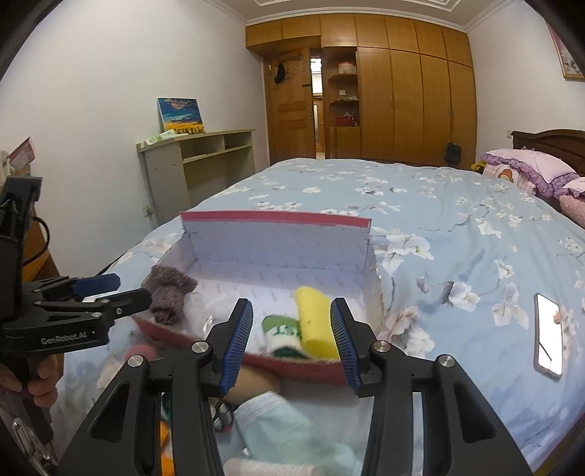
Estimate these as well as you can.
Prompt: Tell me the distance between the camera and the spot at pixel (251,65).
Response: 2.45 m

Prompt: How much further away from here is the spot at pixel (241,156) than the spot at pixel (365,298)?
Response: 1.92 m

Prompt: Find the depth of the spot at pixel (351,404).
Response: 0.16 m

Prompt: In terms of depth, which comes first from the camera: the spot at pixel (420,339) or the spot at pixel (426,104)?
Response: the spot at pixel (420,339)

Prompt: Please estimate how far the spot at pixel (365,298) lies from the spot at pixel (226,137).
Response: 2.10 m

